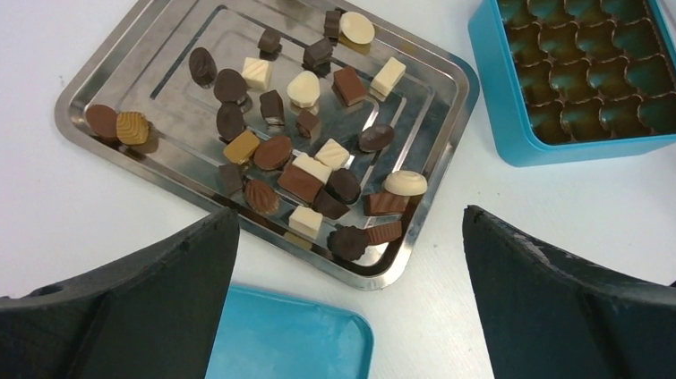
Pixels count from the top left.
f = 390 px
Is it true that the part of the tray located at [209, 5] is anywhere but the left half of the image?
no
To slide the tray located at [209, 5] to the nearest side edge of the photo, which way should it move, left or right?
left
